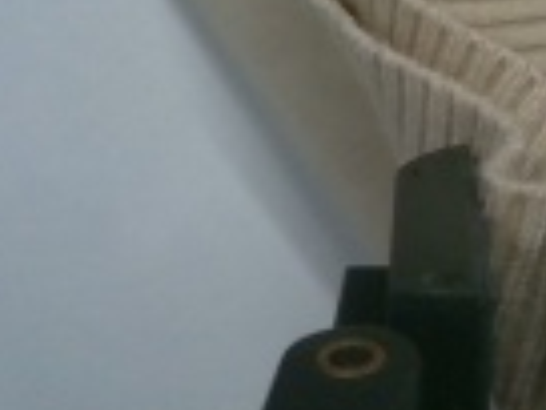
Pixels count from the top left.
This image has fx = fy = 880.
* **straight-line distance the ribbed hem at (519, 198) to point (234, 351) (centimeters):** 8.5
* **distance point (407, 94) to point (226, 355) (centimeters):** 6.7
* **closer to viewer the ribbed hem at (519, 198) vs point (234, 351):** ribbed hem at (519, 198)
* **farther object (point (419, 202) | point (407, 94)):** point (407, 94)
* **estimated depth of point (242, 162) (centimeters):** 18.6
